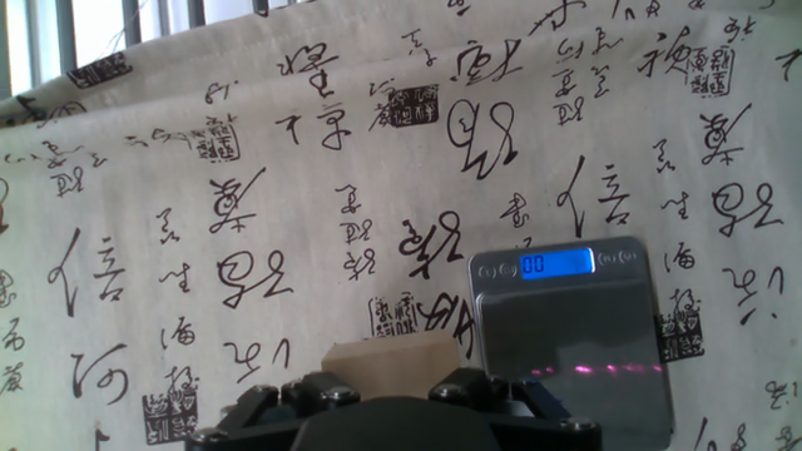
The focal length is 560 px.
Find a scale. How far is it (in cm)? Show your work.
Pixel: (564, 295)
Edges: (483, 364), (656, 339)
Span in pixels = √((656 - 483)² + (364 - 339)²) = 175 px
Physical span ≈ 10.0 cm
Distance from the camera = focal length · physical span / span in pixels = 560 · 10.0 / 175 = 32.0 cm
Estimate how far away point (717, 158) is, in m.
0.343
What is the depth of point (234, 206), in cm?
32.9
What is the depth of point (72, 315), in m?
0.318
